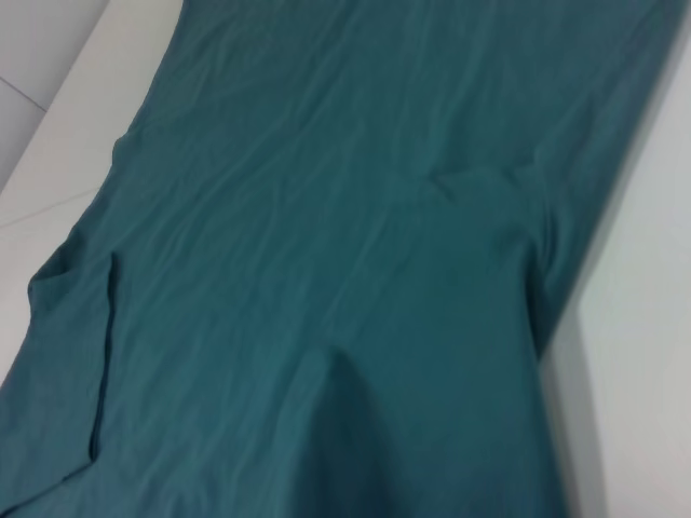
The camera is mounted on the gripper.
Question: Is the spot at column 528, row 152 less than 600mm from the camera?
Answer: yep

Question: Please tell me the depth of the spot at column 324, row 328 as seen from the camera. Give it in mm. Tell me briefly.
Answer: Estimated at 323mm.

Question: Checking: how far is the spot at column 638, row 313 from my camera right now, in mm? Answer in a sentence.
Answer: It's roughly 236mm from the lens.

Question: Depth check: which is nearer the camera, the spot at column 570, row 75 or the spot at column 316, row 194? Answer in a sentence.
Answer: It looks like the spot at column 570, row 75 is nearer.

Question: In the actual world, the spot at column 528, row 152 is how far from the spot at column 638, row 313, in mm? Answer in a sentence.
Answer: That's roughly 97mm.

Question: please estimate depth for the spot at column 317, row 314
Give it in mm. Answer in a sentence.
Answer: I'd say 332mm.

Question: Give me the depth of the spot at column 524, row 180. Give it in mm. Tell me briefly.
Answer: Estimated at 293mm.

